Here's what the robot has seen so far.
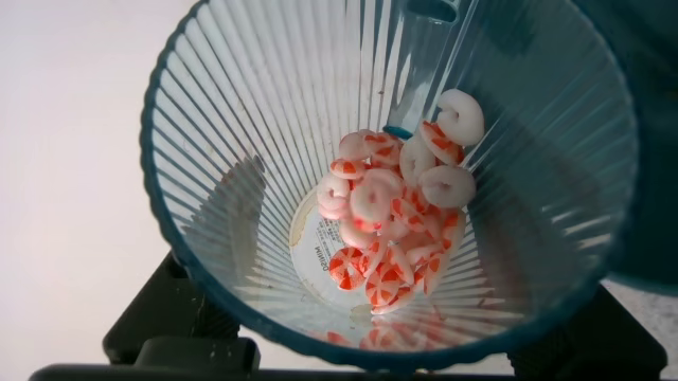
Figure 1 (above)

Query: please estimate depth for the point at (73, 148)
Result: 261 millimeters
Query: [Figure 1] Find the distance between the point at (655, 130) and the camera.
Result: 157 millimeters
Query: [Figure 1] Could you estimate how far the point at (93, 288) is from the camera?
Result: 278 millimeters
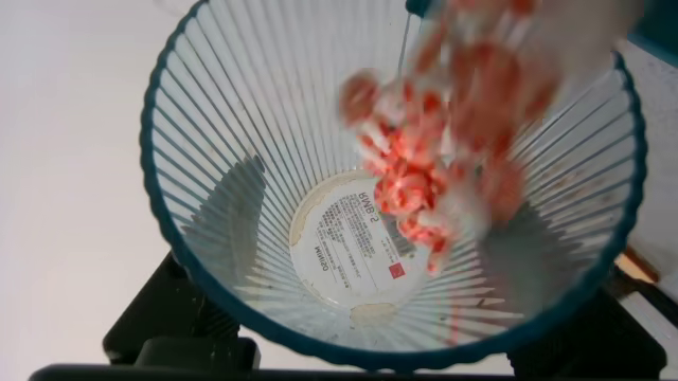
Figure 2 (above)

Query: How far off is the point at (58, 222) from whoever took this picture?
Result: 388 millimeters
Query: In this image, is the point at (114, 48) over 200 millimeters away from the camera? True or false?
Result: true
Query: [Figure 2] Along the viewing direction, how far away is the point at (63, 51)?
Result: 360 millimeters
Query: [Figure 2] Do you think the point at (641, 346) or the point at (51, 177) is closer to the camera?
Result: the point at (641, 346)
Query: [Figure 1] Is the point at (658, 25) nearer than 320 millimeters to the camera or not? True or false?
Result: true
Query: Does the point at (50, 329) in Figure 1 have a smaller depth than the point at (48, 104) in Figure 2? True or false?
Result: true
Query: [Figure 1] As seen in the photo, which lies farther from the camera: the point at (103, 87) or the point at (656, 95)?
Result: the point at (103, 87)
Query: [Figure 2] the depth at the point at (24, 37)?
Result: 361 millimeters
